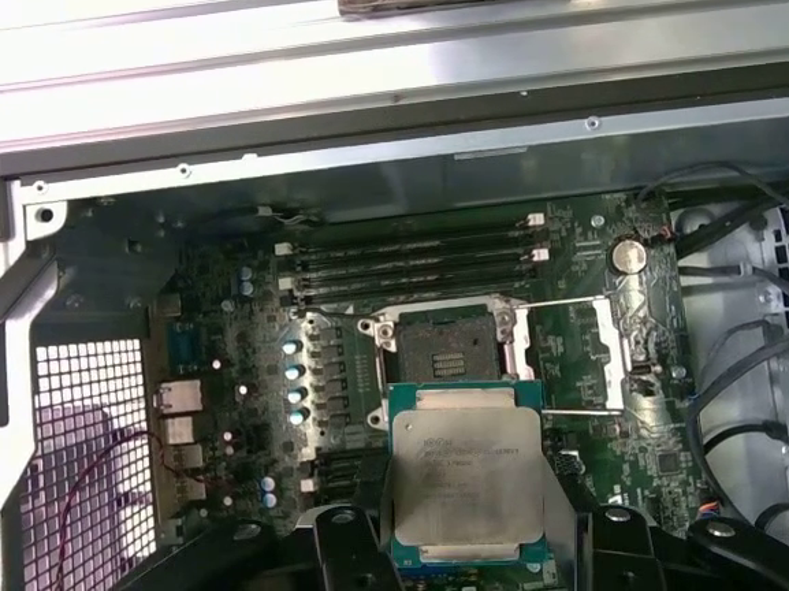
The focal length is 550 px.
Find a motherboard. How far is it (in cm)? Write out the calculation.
Position in the image: (293, 327)
Edges: (157, 401), (687, 360)
Size in the image = sqrt((687 - 157)^2 + (401 - 360)^2) = 532 px
Real size ≈ 30.3 cm
Depth = focal length * real size / size in the image = 550 * 30.3 / 532 = 31.3 cm
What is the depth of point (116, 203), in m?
0.226
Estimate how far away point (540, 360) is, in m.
0.322
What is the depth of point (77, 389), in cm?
23.8
